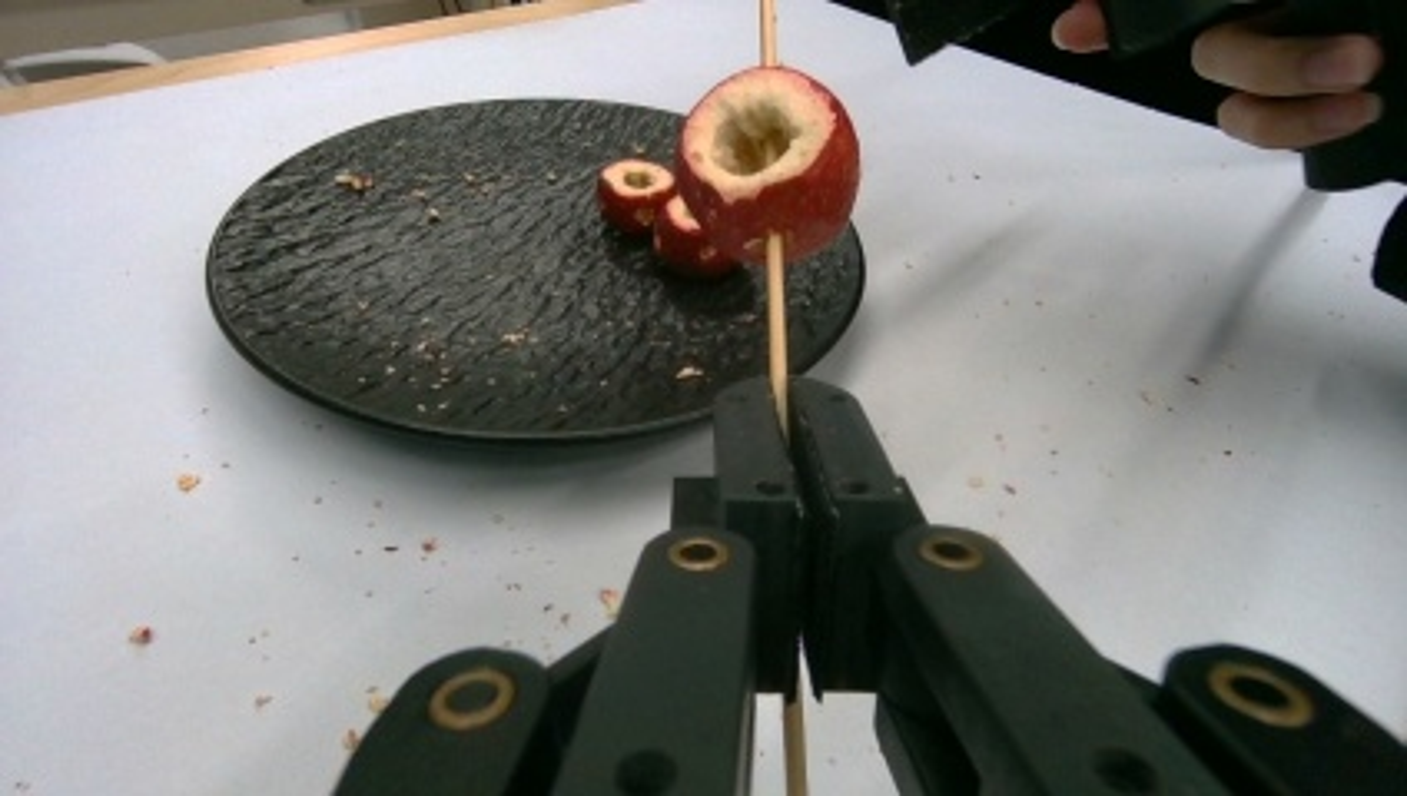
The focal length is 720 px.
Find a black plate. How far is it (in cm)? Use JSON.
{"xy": [436, 296], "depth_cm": 22.7}
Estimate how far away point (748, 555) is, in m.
0.07
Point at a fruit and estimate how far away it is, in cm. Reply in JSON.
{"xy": [768, 144], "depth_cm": 10.5}
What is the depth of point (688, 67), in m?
0.43
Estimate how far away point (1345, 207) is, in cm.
36.3
